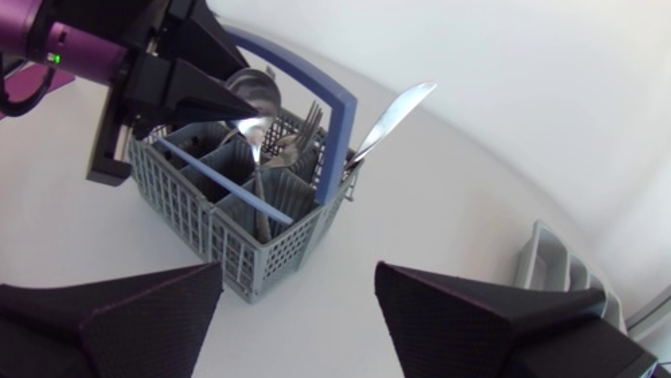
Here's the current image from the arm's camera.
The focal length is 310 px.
Q: How far is pixel x=414, y=195 from where the picture was taken?
A: Roughly 47 cm.
Q: Pixel x=297, y=241 and pixel x=171, y=288: which is further from the camera?
A: Farther: pixel x=297, y=241
Q: From the camera's point of view, is pixel x=102, y=265 or pixel x=190, y=300 farther away?
A: The more distant is pixel x=102, y=265.
Q: What's the spatial distance between pixel x=386, y=201 and pixel x=171, y=288?
A: It's about 40 cm.
Q: Which object lies further away from the lens, pixel x=432, y=357 or pixel x=386, y=201?
A: Probably pixel x=386, y=201.
